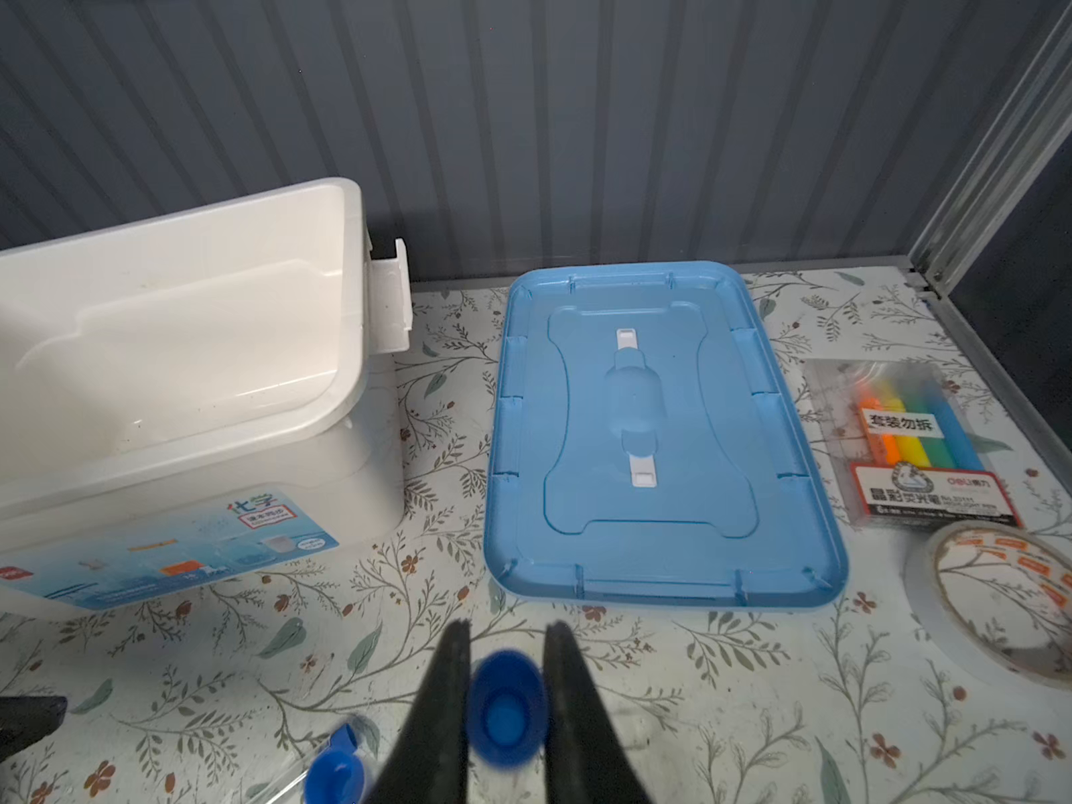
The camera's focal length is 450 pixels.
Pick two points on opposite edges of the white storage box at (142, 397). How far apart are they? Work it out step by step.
True span ~ 26.2 cm
Endpoints: (105, 230), (185, 588)
Span in the image = sqrt((185 - 105)**2 + (588 - 230)**2) = 367 px
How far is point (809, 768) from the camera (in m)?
0.246
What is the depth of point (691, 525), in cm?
32.8
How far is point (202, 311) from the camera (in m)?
0.393
